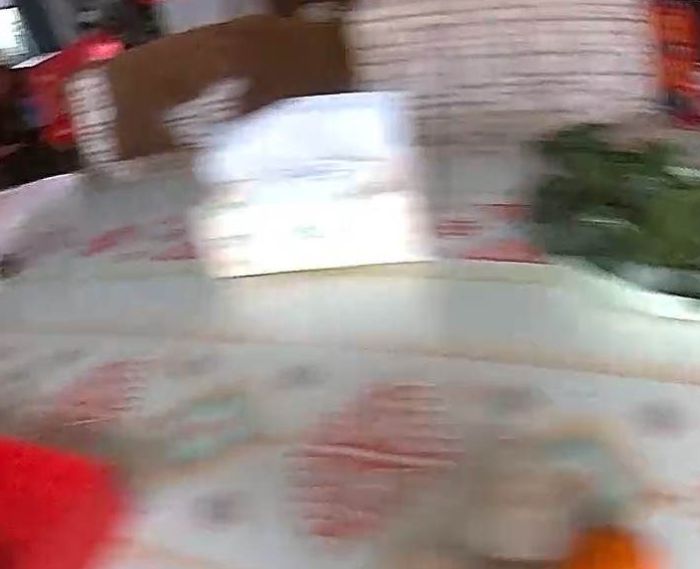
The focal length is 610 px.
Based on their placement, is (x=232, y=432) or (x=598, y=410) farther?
(x=232, y=432)

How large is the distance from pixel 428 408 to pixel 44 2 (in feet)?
22.477

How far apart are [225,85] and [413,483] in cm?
77.8

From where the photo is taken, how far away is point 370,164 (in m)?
0.379

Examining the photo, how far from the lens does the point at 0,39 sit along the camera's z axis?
5.075m

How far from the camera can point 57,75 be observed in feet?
8.194

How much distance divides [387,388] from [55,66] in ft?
9.208

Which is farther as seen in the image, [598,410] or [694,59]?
[694,59]

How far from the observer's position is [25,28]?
5.331m

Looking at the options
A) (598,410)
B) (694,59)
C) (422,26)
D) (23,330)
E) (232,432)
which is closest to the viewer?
(598,410)

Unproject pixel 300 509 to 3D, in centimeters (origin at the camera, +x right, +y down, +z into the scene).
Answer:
(-2.0, 9.2, 23.9)

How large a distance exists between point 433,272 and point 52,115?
9.066 ft

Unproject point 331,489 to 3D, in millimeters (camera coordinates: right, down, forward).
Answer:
(-7, 85, 244)

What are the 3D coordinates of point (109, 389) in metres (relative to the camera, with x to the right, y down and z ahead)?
(-0.143, 0.059, 0.341)

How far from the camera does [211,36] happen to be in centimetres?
85.8

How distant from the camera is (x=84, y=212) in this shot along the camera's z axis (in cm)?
63.8

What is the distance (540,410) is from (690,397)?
0.241 feet

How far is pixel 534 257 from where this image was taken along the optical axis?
365 mm

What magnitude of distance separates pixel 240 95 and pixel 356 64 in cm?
18.0

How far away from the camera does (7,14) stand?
511.8 cm

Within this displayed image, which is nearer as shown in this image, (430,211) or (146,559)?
(146,559)

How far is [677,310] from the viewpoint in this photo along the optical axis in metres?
0.282

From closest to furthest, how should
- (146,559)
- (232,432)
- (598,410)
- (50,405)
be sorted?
(146,559) → (598,410) → (232,432) → (50,405)
